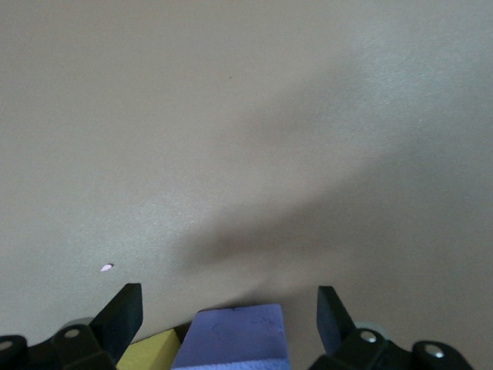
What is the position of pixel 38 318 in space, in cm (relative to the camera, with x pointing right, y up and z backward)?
(-15.0, -9.3, -21.2)

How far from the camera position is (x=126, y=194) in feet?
0.675

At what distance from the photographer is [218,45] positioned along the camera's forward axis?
0.199 metres

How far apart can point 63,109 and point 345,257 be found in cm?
21.8

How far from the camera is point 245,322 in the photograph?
18.5cm

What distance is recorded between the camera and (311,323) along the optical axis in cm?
20.6

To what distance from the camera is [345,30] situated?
0.643 ft

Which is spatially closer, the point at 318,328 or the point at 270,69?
the point at 318,328

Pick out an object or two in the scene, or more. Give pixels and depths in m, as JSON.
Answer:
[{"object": "purple foam cube", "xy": [231, 339], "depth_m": 0.169}]

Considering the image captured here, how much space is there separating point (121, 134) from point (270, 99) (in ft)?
0.343

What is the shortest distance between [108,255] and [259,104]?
148 mm

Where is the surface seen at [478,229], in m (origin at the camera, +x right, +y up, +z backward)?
(0.155, -0.028, -0.199)

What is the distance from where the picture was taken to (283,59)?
19.8 centimetres

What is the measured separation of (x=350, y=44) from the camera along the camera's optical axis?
196 millimetres

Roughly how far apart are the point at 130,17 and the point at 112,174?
10.6cm

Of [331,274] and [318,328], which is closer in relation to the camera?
[318,328]

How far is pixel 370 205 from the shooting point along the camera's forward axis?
7.90 inches
